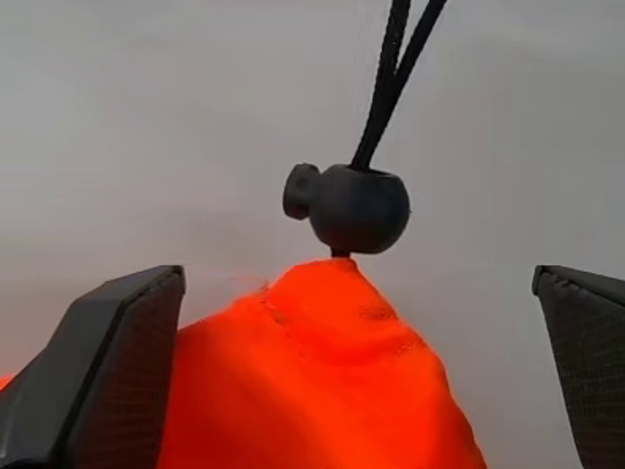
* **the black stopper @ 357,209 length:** 21 millimeters
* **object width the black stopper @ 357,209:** 14 millimeters
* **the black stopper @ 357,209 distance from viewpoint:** 97 millimeters
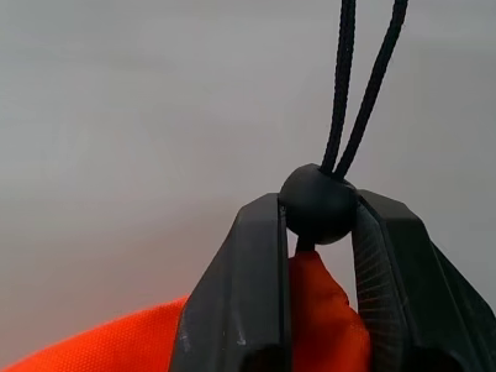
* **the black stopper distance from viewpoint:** 92 millimeters
